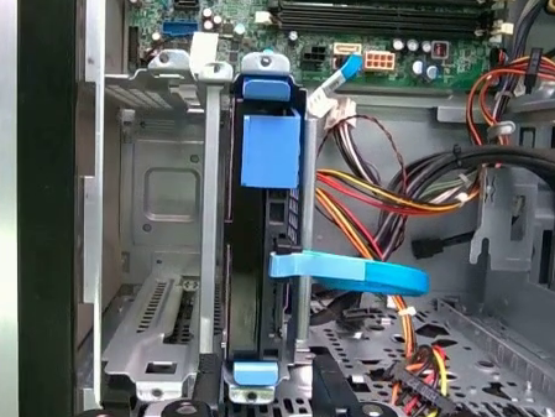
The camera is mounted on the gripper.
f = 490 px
the disk at 265,245 distance to camera	19 cm
the spot at pixel 230,81 distance to camera	17 cm
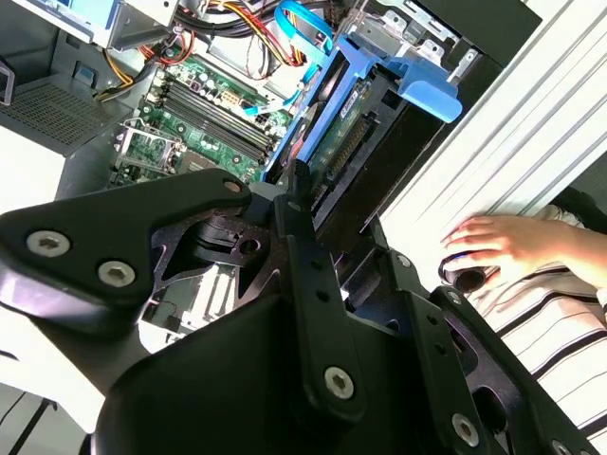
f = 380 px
the disk at 365,114 distance to camera	13 cm
the spot at pixel 203,212 distance to camera	10 cm
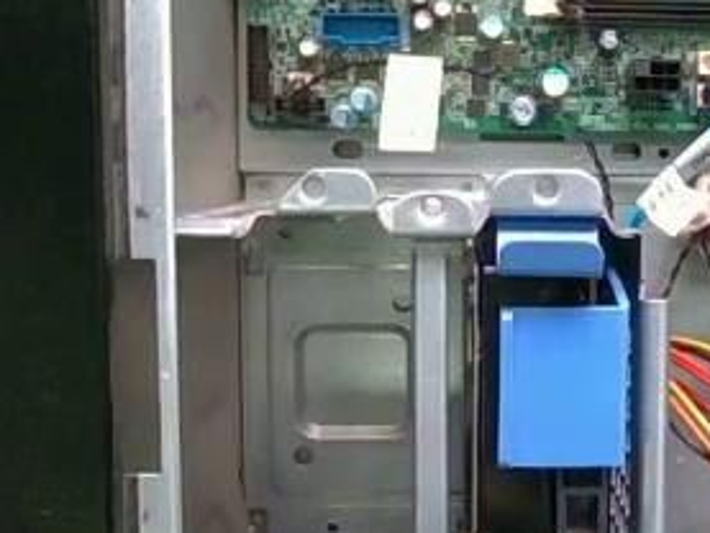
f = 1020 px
the disk at 565,385 distance to camera	16 cm
the spot at pixel 442,272 distance to camera	16 cm
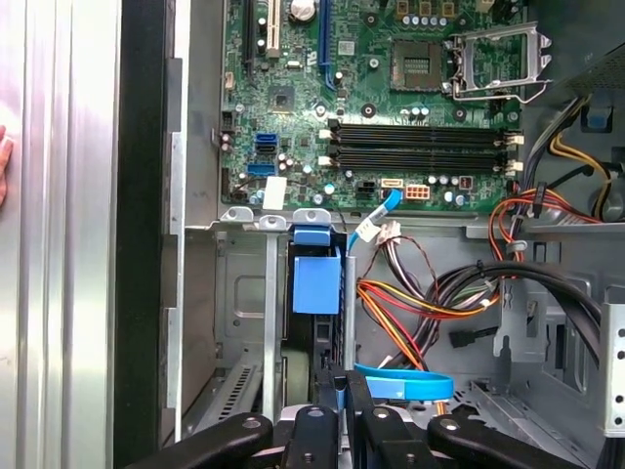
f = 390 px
the motherboard at 392,117 distance to camera	32 cm
the spot at pixel 87,214 distance to camera	34 cm
